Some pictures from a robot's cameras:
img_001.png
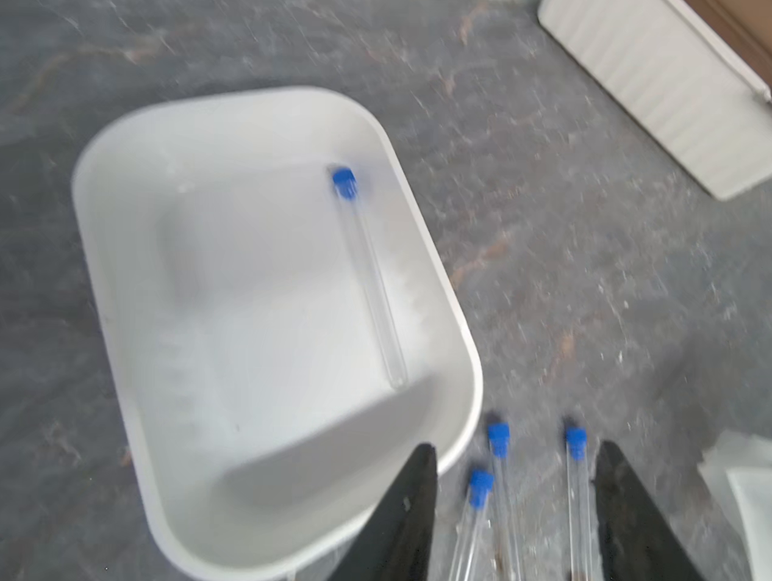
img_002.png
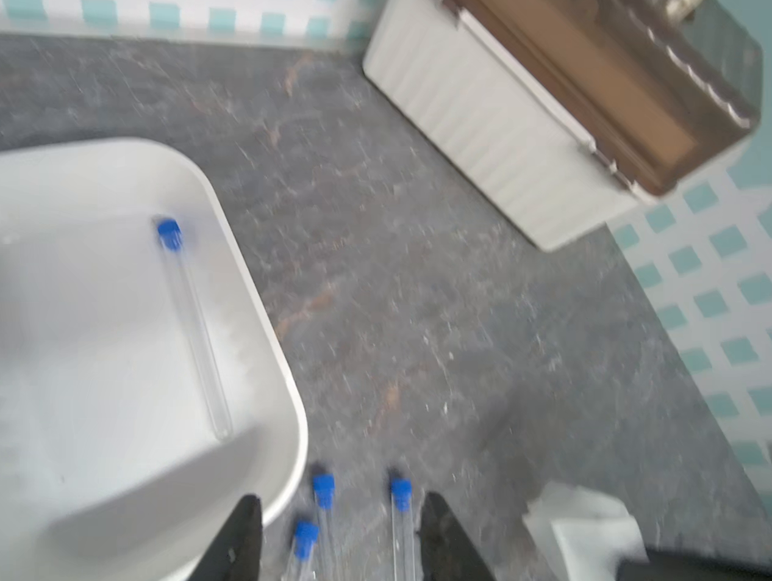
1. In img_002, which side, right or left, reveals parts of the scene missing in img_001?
right
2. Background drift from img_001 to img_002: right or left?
left
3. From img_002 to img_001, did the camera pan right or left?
left
